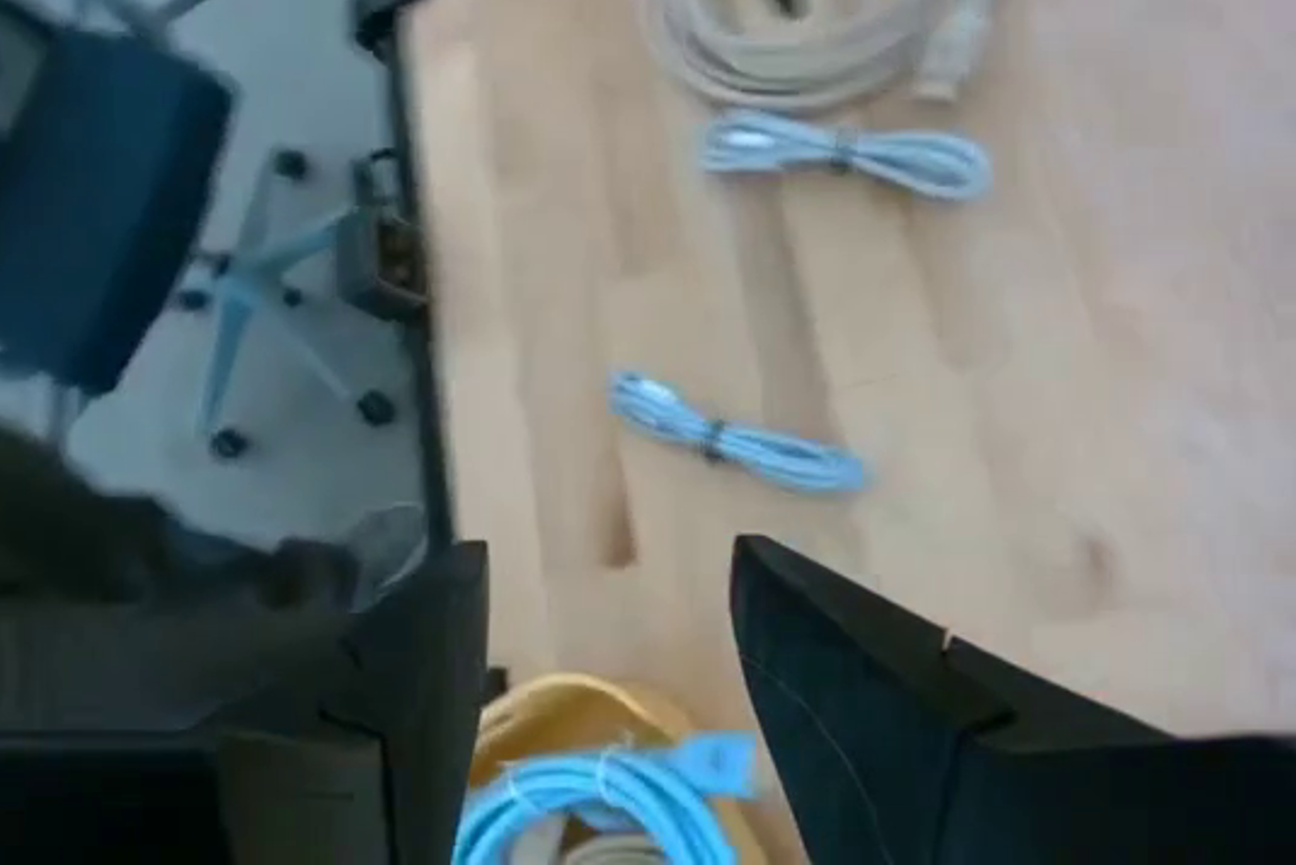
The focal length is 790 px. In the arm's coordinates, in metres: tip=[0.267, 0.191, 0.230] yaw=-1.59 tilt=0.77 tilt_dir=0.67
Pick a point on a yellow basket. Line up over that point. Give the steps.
Yellow basket: at (568, 711)
Spot straight below the gripper: (867, 589)
Error right in the image ≈ -0.099 m
Error up in the image ≈ -0.044 m
Image right, in the arm's axes = (cos(yaw), sin(yaw)) = (cos(-1.59), sin(-1.59)) = (-0.019, -1.000)
Image up, in the arm's axes = (-sin(yaw), cos(yaw)) = (1.000, -0.019)
Move = error right × image right + error up × image up = -0.099 × (-0.019, -1.000) + (-0.044) × (1.000, -0.019) = (-0.042, 0.100) m
New position = tip + move = (0.267, 0.191) + (-0.042, 0.100) = (0.225, 0.291) m
Distance to move = √((-0.042)² + 0.100²) = 0.108 m
Lined up before moving (within 0.02 m)? 0.108 ≥ 0.02, so no
